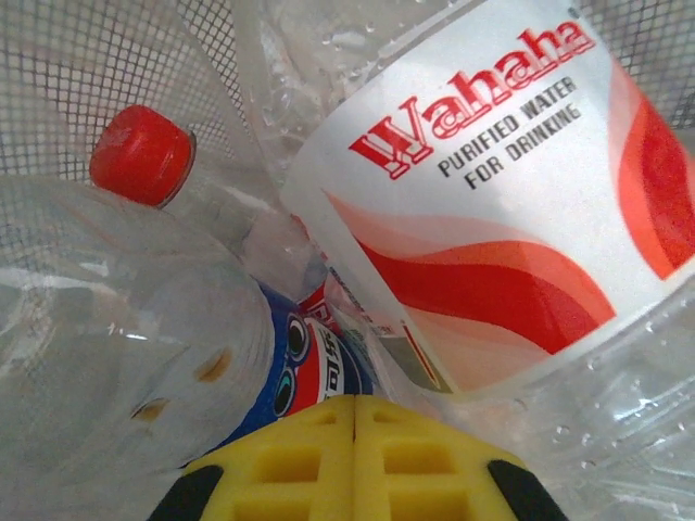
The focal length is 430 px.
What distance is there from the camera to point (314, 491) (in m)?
0.058

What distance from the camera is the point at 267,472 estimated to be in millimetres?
69

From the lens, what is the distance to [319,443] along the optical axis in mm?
71

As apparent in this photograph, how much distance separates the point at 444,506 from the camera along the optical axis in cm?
5.9

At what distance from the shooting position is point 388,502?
5.5 cm

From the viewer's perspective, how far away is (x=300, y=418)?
0.079 meters

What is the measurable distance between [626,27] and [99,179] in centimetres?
17.0

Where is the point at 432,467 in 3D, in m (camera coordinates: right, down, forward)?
(0.014, 0.035, 0.072)

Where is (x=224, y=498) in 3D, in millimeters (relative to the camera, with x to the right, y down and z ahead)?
(-16, 31, 56)

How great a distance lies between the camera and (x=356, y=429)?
2.94 inches

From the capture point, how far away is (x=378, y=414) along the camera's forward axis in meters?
0.081

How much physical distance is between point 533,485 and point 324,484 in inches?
1.13

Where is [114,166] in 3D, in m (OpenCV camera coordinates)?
(-0.065, -0.026, 0.118)

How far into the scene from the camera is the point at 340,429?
0.075 meters
